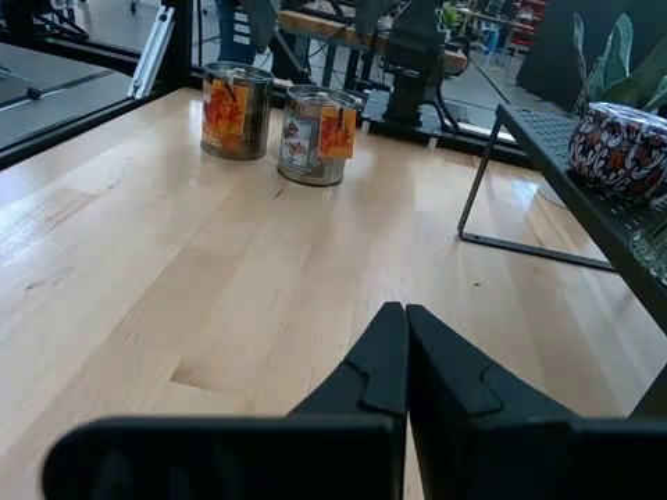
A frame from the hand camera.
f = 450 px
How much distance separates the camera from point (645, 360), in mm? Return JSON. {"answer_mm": 341}
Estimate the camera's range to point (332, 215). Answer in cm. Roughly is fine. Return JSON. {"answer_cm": 44}
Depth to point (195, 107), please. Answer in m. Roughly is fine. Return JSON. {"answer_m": 0.62}
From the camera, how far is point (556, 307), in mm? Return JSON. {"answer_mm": 382}
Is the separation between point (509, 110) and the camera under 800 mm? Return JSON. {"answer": true}
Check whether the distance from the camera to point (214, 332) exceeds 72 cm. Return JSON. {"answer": false}
